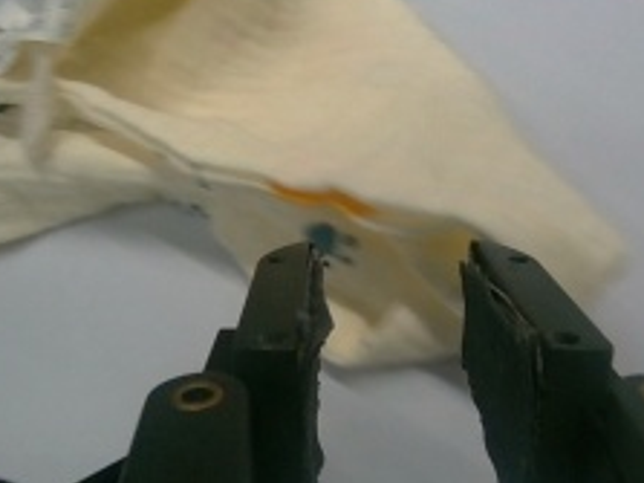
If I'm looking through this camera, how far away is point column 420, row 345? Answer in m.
0.161 m.
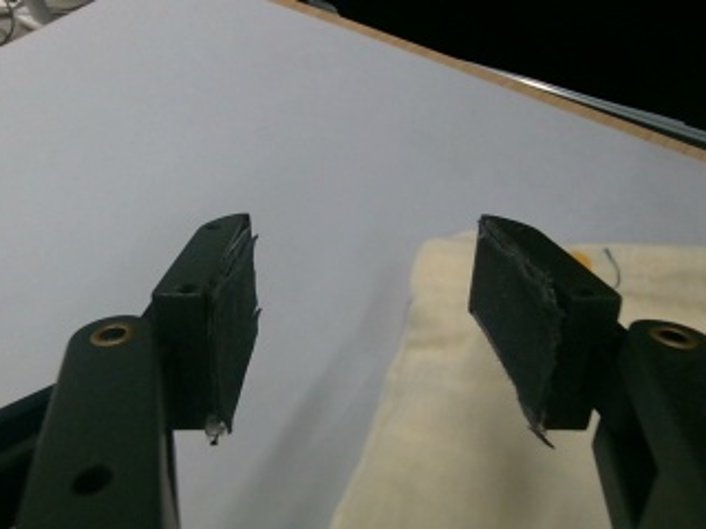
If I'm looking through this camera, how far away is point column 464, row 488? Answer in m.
0.137 m.
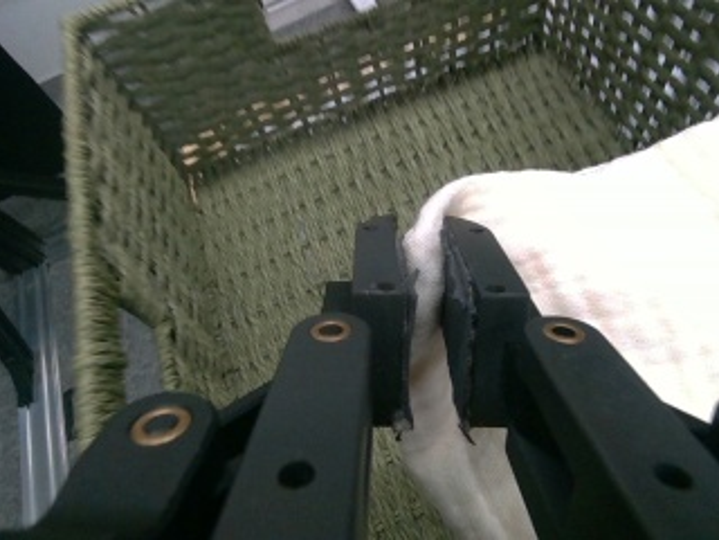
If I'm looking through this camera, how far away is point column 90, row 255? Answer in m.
0.161 m.
